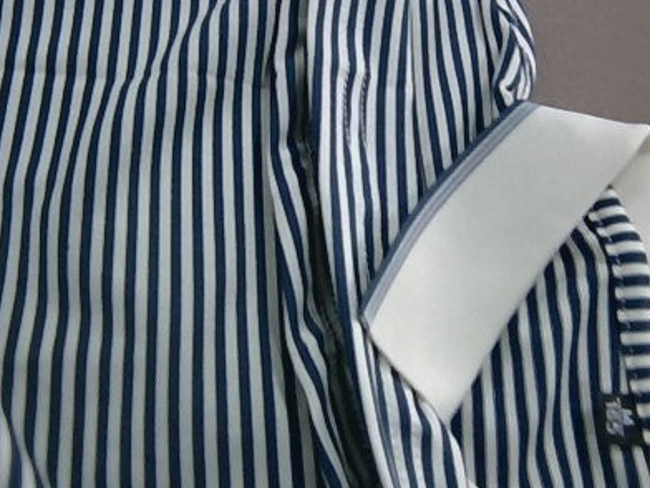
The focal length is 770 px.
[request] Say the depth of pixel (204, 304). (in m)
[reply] About 0.214 m.
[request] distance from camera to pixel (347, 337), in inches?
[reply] Around 8.0 in.
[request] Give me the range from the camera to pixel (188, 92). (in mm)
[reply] It's roughly 235 mm from the lens.
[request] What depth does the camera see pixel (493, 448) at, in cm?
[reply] 21.6 cm.
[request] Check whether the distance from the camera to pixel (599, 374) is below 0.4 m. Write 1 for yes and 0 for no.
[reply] 1
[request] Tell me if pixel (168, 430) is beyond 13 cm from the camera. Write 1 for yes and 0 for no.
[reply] 1
